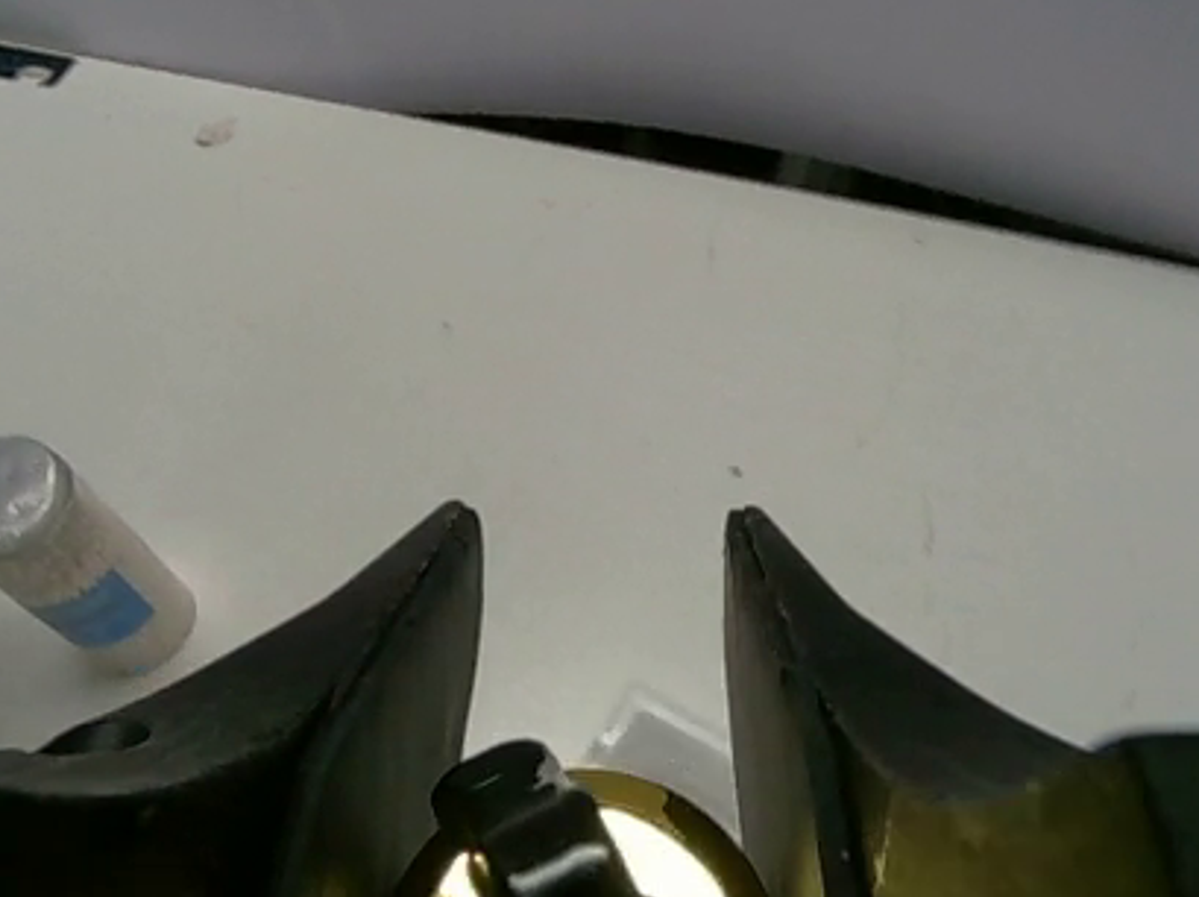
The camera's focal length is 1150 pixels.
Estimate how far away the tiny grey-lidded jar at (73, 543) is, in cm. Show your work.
Physical size ≈ 5.9 cm
Edges: (23, 608), (104, 504)
Size in pixels = √((104 - 23)² + (608 - 504)²) = 132 px
Distance from the camera = focal length · physical size / size in pixels = 1150 · 5.9 / 132 = 51.4 cm
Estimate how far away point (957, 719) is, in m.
0.080
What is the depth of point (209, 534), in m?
0.645
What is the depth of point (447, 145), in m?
0.806
